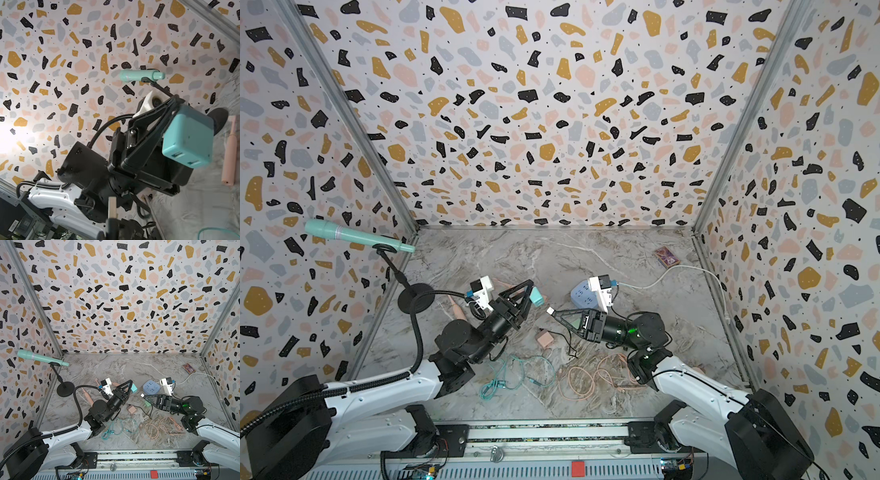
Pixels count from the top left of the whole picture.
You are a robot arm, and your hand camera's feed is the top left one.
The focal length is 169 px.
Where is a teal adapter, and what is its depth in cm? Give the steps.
Location: (188, 139)
Endpoints: (178, 162), (206, 115)
Size in the image = sqrt((206 - 178)**2 + (162 - 115)**2) = 55 px
Physical size ~ 4.8 cm
Depth = focal length * physical size / size in the image = 169 * 4.8 / 55 = 14.7 cm
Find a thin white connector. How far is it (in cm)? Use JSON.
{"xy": [111, 206], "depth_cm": 10.2}
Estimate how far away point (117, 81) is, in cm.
72.4
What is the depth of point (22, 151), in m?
0.77
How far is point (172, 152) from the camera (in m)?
0.15
